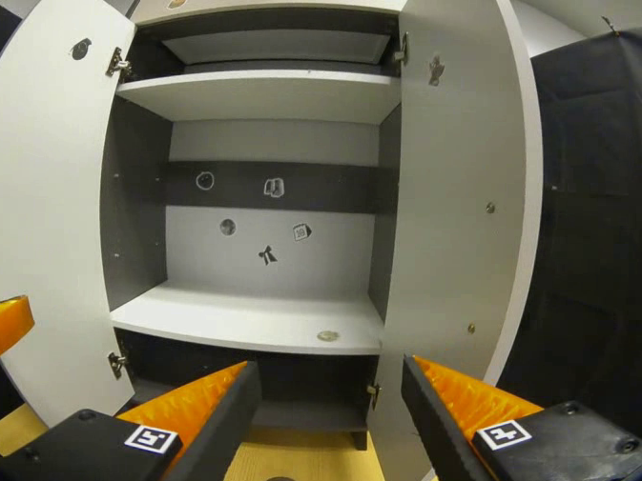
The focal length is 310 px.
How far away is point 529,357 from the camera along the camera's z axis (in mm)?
860

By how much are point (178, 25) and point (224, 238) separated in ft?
1.819

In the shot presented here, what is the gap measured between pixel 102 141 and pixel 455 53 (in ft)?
1.596

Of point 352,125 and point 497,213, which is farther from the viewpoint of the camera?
point 352,125

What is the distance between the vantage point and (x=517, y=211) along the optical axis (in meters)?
0.157

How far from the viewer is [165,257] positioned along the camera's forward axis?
717mm

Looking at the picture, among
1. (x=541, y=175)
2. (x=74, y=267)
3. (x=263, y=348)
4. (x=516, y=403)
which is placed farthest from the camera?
(x=263, y=348)

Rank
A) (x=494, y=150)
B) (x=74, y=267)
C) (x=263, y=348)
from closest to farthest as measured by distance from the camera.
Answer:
(x=494, y=150) < (x=74, y=267) < (x=263, y=348)

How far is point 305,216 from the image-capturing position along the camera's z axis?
718 mm

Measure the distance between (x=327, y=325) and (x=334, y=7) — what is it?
625mm

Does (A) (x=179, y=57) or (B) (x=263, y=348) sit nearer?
(B) (x=263, y=348)

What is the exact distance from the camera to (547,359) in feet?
2.539

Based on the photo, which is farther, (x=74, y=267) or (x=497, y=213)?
(x=74, y=267)

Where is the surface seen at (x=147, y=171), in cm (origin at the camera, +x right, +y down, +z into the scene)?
(-37.7, -16.5, 57.1)

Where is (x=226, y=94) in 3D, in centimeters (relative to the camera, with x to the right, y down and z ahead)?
(-16.7, -28.9, 46.2)

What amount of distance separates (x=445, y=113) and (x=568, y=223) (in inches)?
33.98

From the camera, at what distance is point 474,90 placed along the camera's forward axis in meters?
0.192

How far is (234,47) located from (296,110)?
225 mm

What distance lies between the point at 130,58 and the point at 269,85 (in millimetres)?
266

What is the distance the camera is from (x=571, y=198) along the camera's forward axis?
29.17 inches

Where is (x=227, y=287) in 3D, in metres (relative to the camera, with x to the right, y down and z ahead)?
(-0.233, 0.133, 0.730)

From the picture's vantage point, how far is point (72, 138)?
0.285m

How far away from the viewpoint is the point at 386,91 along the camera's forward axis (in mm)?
427
